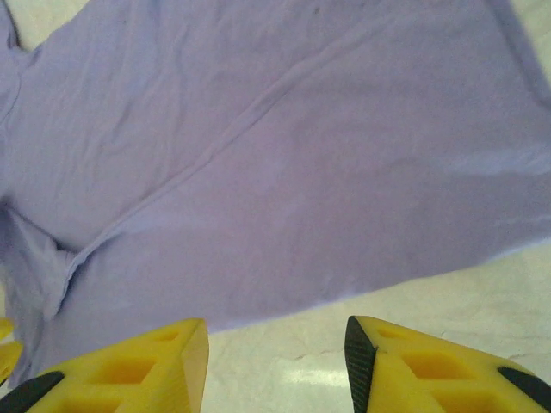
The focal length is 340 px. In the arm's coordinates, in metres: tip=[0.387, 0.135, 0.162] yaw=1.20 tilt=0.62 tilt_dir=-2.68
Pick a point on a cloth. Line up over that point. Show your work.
Cloth: pixel (238, 163)
Going straight down, the gripper lands at: (380, 248)
Offset right in the picture ≈ -0.111 m
Offset up in the picture ≈ 0.061 m
Picture right, in the arm's axes = (cos(yaw), sin(yaw)) = (cos(1.20), sin(1.20)) = (0.362, 0.932)
Picture up, in the arm's axes = (-sin(yaw), cos(yaw)) = (-0.932, 0.362)
Move = offset right × picture right + offset up × picture up = -0.111 × (0.362, 0.932) + 0.061 × (-0.932, 0.362) = (-0.097, -0.081) m
Goal = tip + move = (0.387, 0.135) + (-0.097, -0.081) = (0.290, 0.054) m
Distance to move = √((-0.097)² + (-0.081)²) = 0.126 m
Lined up already (within 0.02 m)? 0.126 ≥ 0.02, so no
